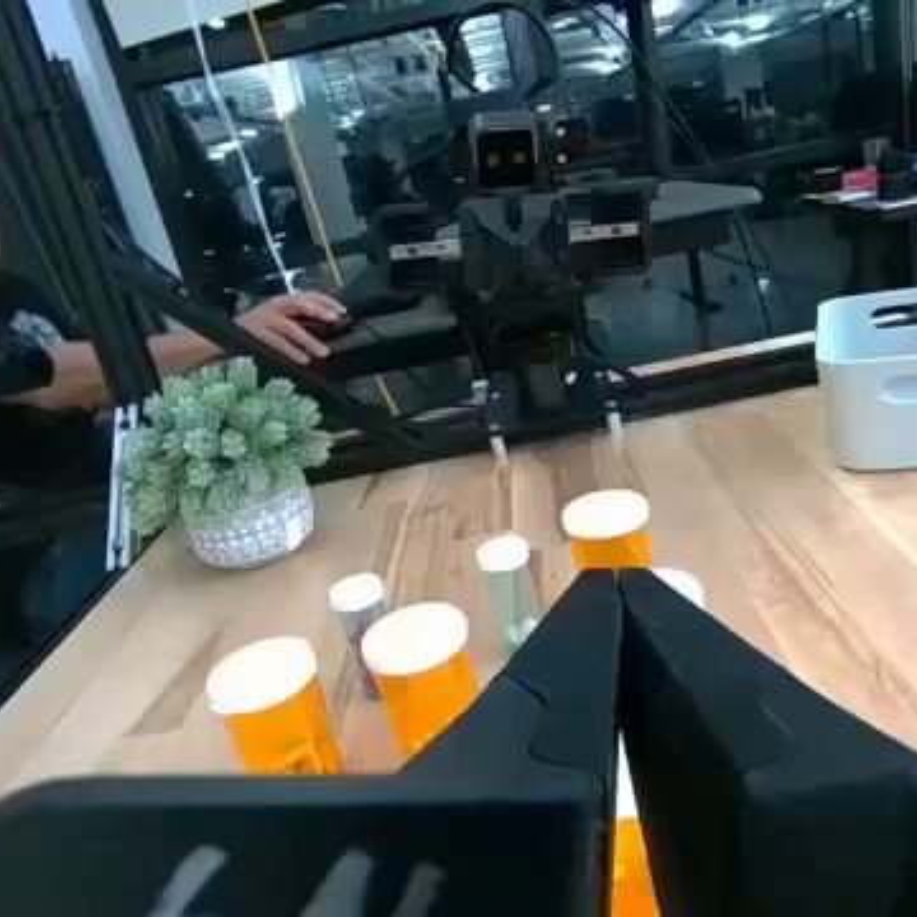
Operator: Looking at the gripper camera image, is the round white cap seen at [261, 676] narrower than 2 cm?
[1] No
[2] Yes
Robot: 1
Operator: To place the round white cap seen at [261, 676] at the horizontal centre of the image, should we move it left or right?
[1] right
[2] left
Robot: 1
